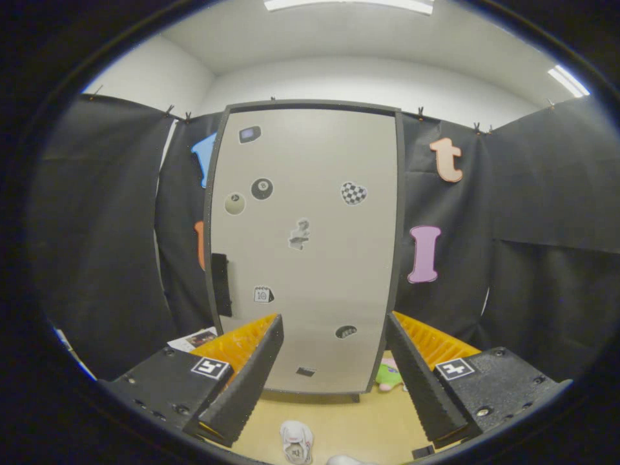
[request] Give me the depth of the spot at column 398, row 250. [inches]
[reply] It's 14.5 inches away.
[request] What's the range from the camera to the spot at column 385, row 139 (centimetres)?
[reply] About 35.6 centimetres from the camera.
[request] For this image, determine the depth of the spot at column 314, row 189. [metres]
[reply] That's 0.372 metres.
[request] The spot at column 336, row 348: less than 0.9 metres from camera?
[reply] yes
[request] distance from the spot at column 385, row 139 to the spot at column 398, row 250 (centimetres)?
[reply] Roughly 25.5 centimetres.
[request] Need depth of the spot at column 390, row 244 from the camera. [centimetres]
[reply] Looks like 36.8 centimetres.
